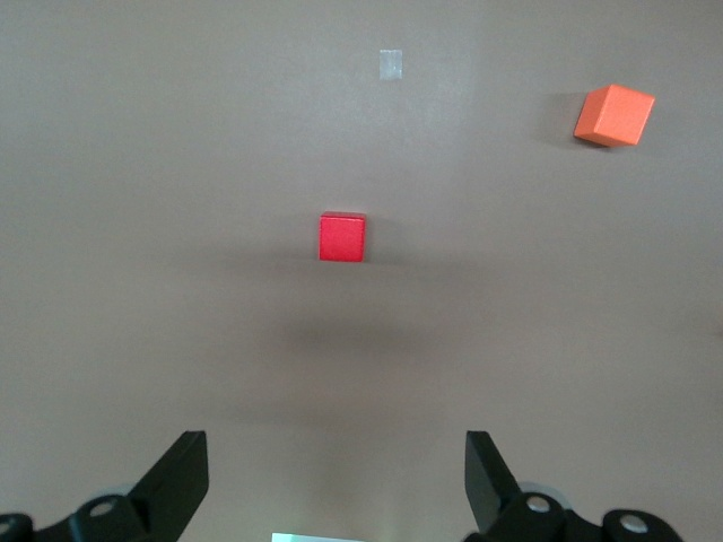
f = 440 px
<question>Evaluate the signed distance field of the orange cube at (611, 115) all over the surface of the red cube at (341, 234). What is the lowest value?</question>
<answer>24.5 centimetres</answer>
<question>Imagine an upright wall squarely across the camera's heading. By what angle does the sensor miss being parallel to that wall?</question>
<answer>76 degrees</answer>
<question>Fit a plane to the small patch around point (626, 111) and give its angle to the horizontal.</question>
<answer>1 degree</answer>
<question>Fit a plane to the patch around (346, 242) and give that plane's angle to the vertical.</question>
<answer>89 degrees</answer>
